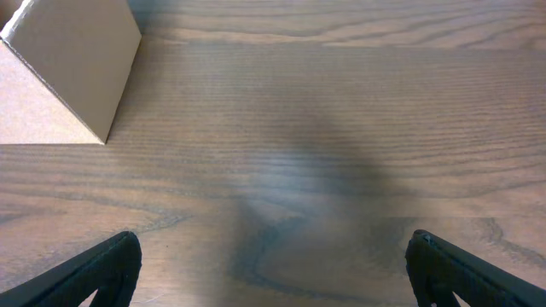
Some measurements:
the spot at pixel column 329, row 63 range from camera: 0.27 meters.
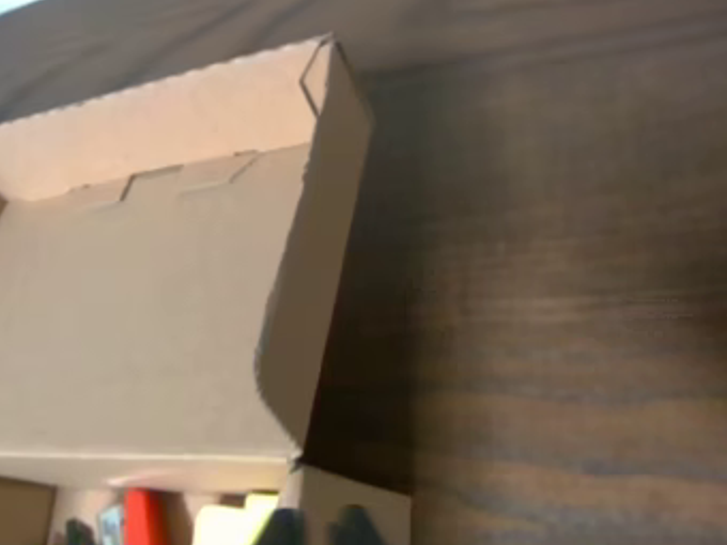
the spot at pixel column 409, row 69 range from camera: 0.34 meters.
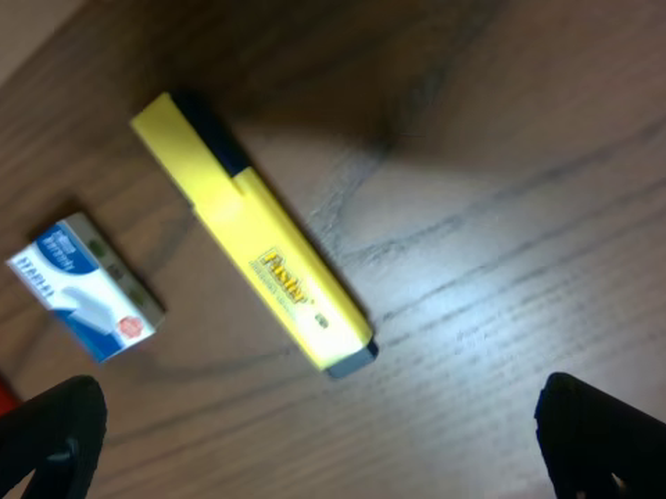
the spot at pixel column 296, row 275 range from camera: 0.15 meters.
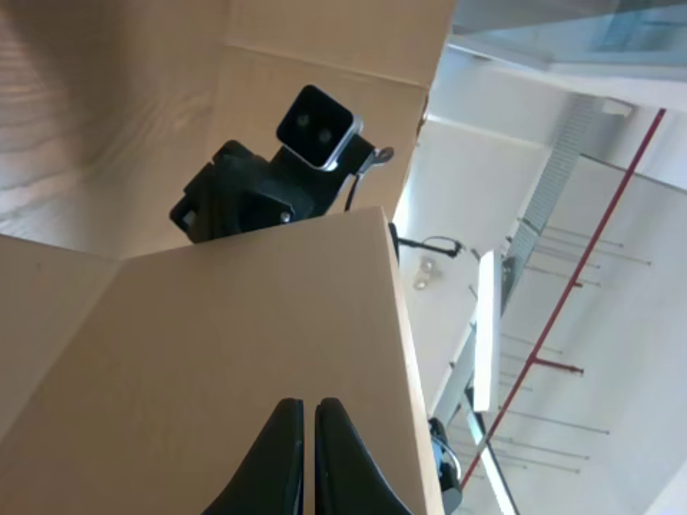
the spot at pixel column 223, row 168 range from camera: 0.21 meters.
